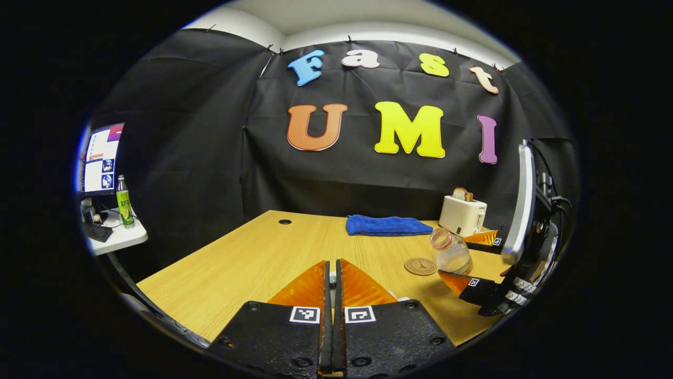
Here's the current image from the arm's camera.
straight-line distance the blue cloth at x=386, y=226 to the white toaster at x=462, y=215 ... 30.4 centimetres
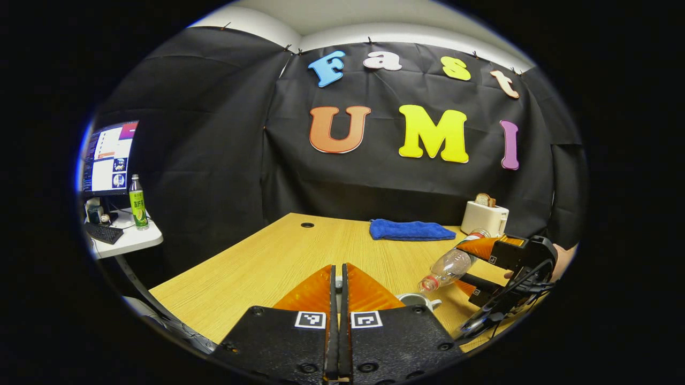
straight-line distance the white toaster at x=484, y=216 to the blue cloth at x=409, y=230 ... 31.2 centimetres
